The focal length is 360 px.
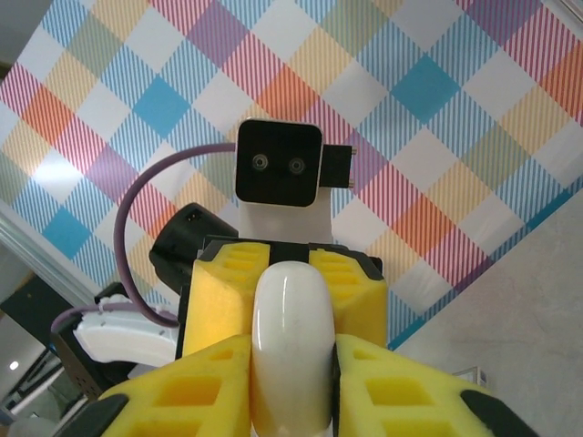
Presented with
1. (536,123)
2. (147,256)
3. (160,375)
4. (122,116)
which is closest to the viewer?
(160,375)

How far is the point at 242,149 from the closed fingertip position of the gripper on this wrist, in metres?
0.106

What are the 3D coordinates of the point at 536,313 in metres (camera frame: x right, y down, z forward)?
(0.326, 0.123, 0.464)

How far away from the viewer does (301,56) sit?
646mm

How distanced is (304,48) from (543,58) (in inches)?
16.00

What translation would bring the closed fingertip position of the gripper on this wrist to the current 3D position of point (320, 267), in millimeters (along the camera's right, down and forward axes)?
(11, -17, 43)

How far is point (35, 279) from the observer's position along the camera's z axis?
34.92 inches

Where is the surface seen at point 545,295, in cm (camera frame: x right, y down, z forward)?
(34.6, 10.1, 47.5)

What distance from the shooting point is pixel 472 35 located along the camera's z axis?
1.989 feet

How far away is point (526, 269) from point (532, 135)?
0.824 ft

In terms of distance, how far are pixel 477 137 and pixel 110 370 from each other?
67.2 centimetres

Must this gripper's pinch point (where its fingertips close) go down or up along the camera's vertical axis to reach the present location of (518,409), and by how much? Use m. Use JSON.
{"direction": "down", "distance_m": 0.172}

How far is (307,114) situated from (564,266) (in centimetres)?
46.4

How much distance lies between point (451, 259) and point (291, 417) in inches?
26.86

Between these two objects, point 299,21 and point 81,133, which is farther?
point 81,133

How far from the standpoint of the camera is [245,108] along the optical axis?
0.675 metres

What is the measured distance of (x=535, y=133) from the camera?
624 millimetres

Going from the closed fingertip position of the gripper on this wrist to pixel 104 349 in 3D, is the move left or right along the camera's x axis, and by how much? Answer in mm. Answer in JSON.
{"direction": "left", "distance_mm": 193}

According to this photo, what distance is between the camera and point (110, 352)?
0.369 m

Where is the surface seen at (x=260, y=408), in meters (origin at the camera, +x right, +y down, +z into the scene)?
(-0.006, 0.041, 0.077)

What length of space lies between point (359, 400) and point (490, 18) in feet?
2.402

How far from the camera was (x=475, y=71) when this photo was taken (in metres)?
0.616

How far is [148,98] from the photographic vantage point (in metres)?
0.695

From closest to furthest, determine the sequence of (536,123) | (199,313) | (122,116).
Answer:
(199,313) → (536,123) → (122,116)

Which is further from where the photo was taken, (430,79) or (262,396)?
(430,79)

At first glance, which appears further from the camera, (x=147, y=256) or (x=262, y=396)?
(x=147, y=256)

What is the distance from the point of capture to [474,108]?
627mm
